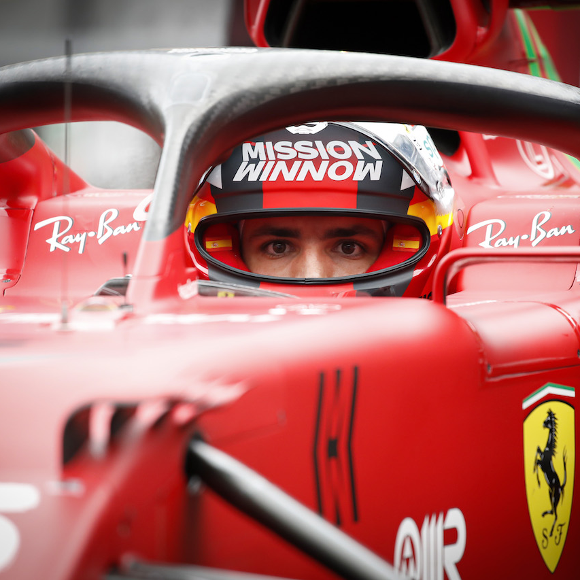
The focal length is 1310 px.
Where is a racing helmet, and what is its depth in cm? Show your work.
Position in the image: (329, 192)
Opposite edges: (188, 213), (451, 198)
Size in the image = sqrt((451 - 188)^2 + (213 - 198)^2) = 263 px
Real size: about 26.0 cm
Depth = focal length * real size / size in the image = 1310 * 26.0 / 263 = 129.5 cm
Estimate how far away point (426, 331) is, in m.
0.84
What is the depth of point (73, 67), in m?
0.99
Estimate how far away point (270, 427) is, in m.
0.72
